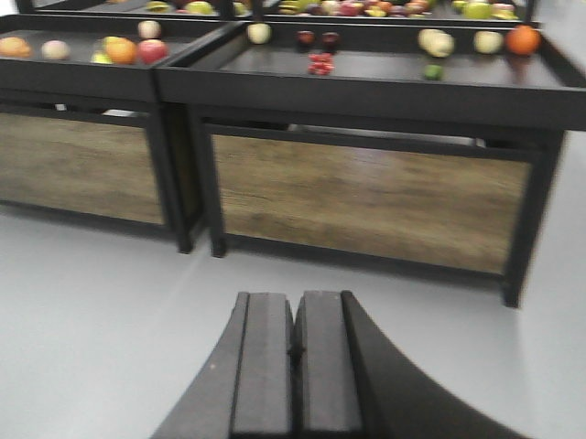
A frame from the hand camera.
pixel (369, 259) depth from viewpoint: 1.48 m.
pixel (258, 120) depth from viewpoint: 1.29 m.
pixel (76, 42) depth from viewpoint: 1.78 m.
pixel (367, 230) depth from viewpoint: 1.43 m.
